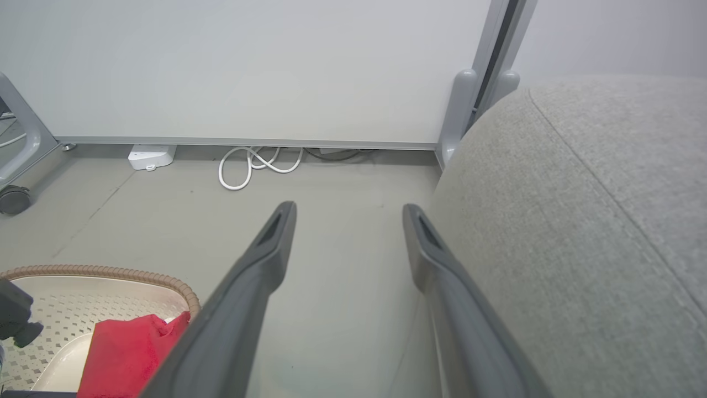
[request] How far from the camera would you say the surface at (354, 145) is? (in centimeters) Roughly is fine. Return JSON.
[reply] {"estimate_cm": 62}
[request] The surface at (186, 31) and the surface at (158, 218): which is further from the camera? Return JSON.
[reply] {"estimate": "surface at (158, 218)"}
[request] Depth reading at the seat @ (579, 220)? (in centimeters) Roughly is fine. Return JSON.
[reply] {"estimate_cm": 14}
[request] How far into the scene is the white box @ (151, 155), counting from the camera? (in centimeters) Roughly is fine. Return JSON.
[reply] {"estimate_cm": 65}
